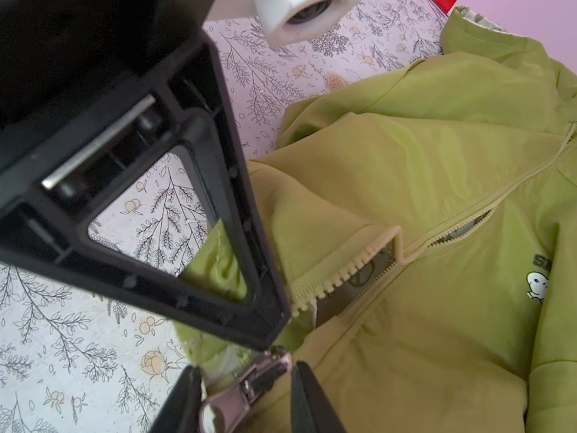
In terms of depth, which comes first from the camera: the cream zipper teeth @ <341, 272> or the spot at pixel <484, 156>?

Going with the cream zipper teeth @ <341, 272>.

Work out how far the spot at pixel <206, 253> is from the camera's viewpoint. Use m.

0.094 m or so.

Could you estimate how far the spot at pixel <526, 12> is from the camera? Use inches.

Looks like 19.0 in.

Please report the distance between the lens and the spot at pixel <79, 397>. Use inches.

Looks like 9.1 in.

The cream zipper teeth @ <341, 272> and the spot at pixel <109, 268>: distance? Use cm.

7.1 cm

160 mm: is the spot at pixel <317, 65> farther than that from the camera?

Yes

